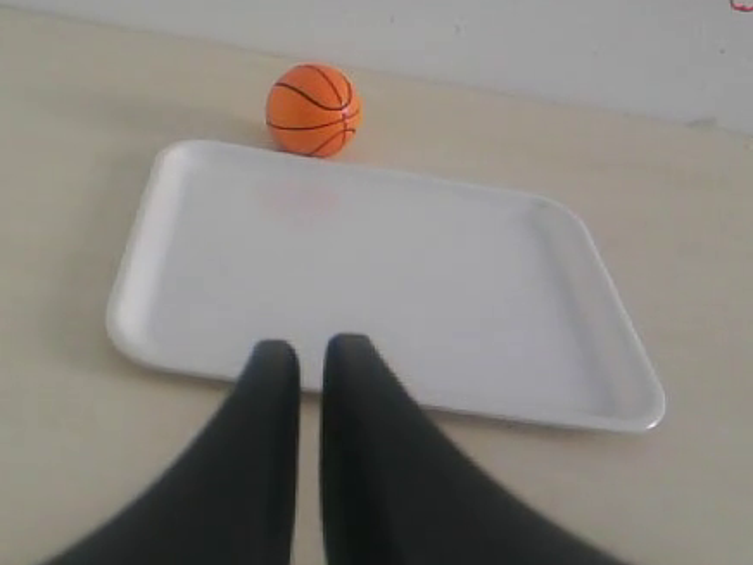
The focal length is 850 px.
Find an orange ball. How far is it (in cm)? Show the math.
Position in the image: (311, 114)
Edges: (266, 110), (361, 110)
Apparent size = 361 - 266 = 95 px
True size ≈ 5.9 cm
Depth = focal length · true size / apparent size = 850 · 5.9 / 95 = 52.8 cm
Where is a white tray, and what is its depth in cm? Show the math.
Position in the image: (480, 291)
Edges: (128, 246), (632, 324)
Apparent size = √((632 - 128)² + (324 - 246)²) = 510 px
True size ≈ 26.5 cm
Depth = focal length · true size / apparent size = 850 · 26.5 / 510 = 44.2 cm
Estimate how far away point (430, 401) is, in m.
0.381
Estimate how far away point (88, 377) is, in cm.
36.0
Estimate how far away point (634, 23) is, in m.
0.656
